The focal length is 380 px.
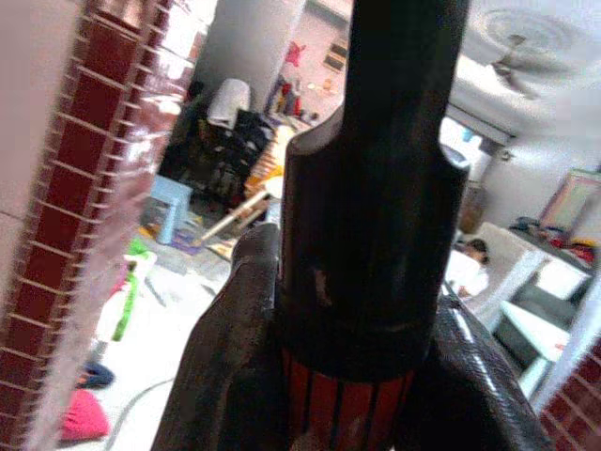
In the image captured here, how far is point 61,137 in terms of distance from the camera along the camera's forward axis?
0.424 metres

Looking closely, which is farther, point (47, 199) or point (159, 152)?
point (159, 152)

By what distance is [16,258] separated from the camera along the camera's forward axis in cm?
46.5

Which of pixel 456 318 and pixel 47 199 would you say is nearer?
pixel 456 318

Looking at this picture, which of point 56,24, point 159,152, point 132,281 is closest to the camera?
point 56,24

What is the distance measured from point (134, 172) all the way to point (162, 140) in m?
0.088

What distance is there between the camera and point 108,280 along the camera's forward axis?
0.605 m

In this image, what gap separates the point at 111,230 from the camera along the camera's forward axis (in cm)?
51.9

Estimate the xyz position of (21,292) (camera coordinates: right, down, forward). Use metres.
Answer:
(-0.352, 0.086, 0.476)

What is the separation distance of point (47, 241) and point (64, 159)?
10.4 centimetres

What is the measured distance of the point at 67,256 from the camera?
465 millimetres

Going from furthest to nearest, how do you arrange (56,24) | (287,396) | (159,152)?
(159,152), (56,24), (287,396)

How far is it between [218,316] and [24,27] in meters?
0.483

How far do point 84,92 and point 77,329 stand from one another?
0.338 metres

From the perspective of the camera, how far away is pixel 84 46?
39.6 centimetres

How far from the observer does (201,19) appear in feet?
1.686

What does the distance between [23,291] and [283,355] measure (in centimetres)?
54.4

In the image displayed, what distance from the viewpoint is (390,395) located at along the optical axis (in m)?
0.059

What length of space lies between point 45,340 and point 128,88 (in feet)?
1.120

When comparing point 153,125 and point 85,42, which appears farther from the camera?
point 153,125

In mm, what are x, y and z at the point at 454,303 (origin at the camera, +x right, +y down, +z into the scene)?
(26, 13, 65)

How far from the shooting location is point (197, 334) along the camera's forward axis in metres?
0.063

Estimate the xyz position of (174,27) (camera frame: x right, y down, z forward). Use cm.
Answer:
(-14.7, -22.3, 43.4)
